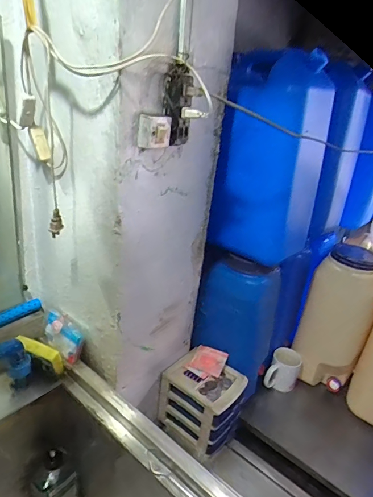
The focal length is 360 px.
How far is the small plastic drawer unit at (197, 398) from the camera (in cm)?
86.4
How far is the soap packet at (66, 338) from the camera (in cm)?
72.9
